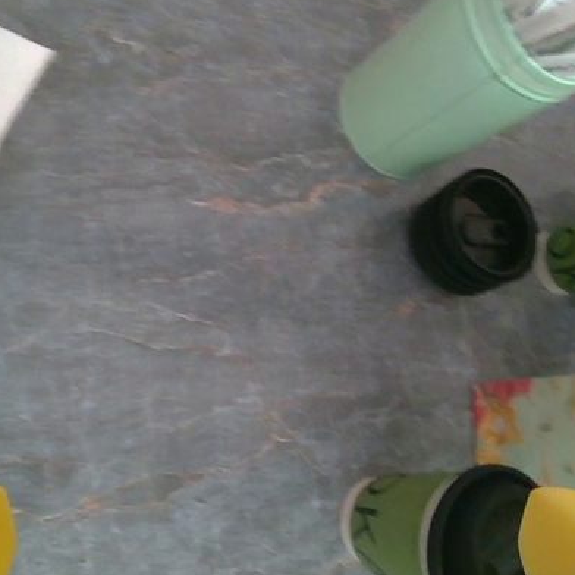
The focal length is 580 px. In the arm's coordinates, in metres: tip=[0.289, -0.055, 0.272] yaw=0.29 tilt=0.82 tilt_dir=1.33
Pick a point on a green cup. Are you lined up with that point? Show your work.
Green cup: at (436, 533)
Going straight down, the gripper lands at: (46, 457)
Gap right in the picture ≈ 0.178 m
Gap up in the picture ≈ -0.039 m
Picture right, in the arm's axes = (cos(yaw), sin(yaw)) = (cos(0.29), sin(0.29)) = (0.958, 0.286)
Picture up, in the arm's axes = (-sin(yaw), cos(yaw)) = (-0.286, 0.958)
Move = gap right × picture right + gap up × picture up = 0.178 × (0.958, 0.286) + (-0.039) × (-0.286, 0.958) = (0.182, 0.014) m
New position = tip + move = (0.289, -0.055) + (0.182, 0.014) = (0.471, -0.041) m
Distance to move = √(0.182² + 0.014²) = 0.183 m
Lined up (within 0.02 m)? 0.183 ≥ 0.02, so no
